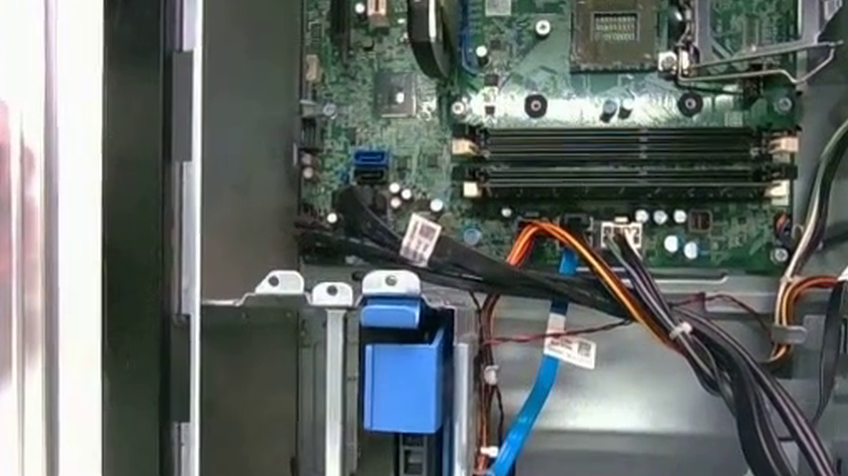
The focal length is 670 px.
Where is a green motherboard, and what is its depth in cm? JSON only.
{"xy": [553, 114], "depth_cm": 33.1}
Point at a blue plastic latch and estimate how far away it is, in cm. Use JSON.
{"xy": [401, 373], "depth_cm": 19.7}
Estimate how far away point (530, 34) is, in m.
0.331
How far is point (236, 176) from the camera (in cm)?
24.8
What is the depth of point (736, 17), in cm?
31.8
